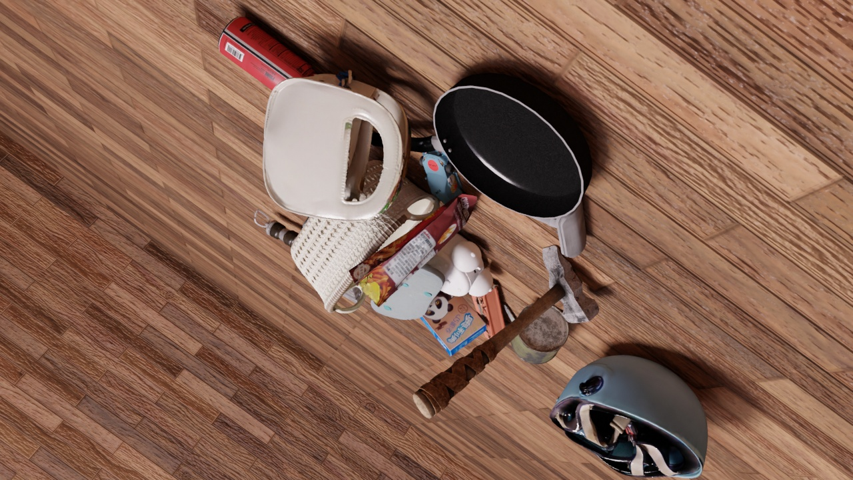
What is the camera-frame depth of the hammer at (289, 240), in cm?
144.6
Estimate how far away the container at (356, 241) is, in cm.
98.3
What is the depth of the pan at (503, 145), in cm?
77.5
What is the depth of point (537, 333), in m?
1.031
